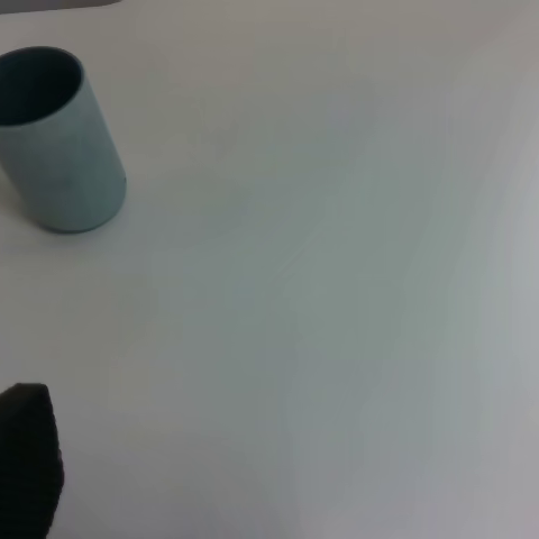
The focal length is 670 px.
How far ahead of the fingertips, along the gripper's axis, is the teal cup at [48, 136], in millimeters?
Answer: 277 millimeters
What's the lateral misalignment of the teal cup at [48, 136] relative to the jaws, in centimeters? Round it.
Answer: left by 15 centimeters
